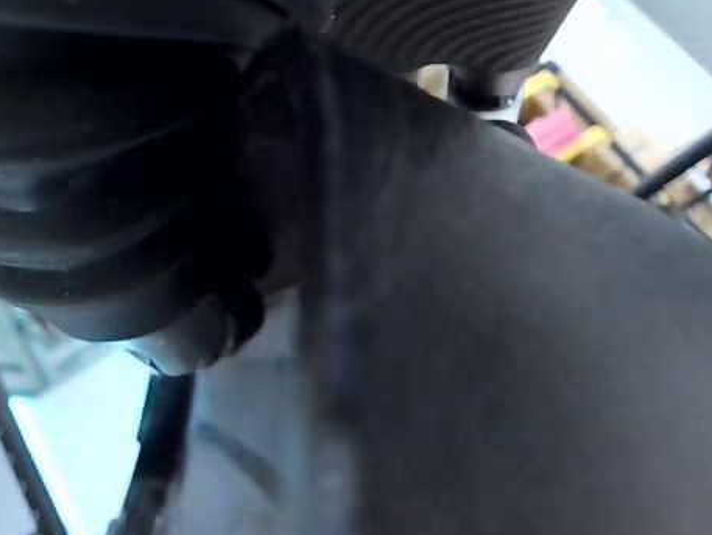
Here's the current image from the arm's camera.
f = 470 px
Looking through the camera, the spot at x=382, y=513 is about 67mm away.
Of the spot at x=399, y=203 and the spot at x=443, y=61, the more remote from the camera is the spot at x=443, y=61.
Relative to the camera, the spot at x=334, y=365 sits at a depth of 75mm.
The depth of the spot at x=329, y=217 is 78mm.
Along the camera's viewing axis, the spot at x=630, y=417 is 85mm out.
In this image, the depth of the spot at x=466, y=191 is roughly 86mm.
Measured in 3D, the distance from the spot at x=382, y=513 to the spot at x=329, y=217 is 44mm.
